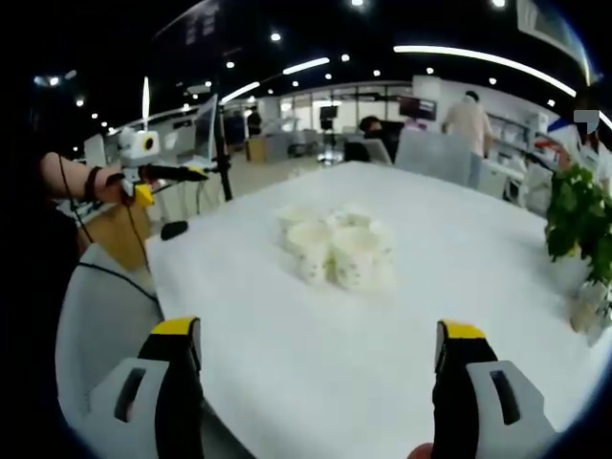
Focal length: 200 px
Prompt: How much distance lies between pixel (304, 57) and pixel (436, 291), point to point? Use inches.
Response: approx. 195.6 inches

Prompt: How much distance lies between pixel (222, 294) and pixel (405, 259), point to point? Use inches.
Response: approx. 14.0 inches

Prompt: How much distance lies between pixel (282, 75) and pixel (308, 324), point to point? Use inches.
Response: approx. 222.2 inches

Prompt: Which is closer to where the photo was taken from, pixel (222, 294) or pixel (231, 394)?
Response: pixel (231, 394)

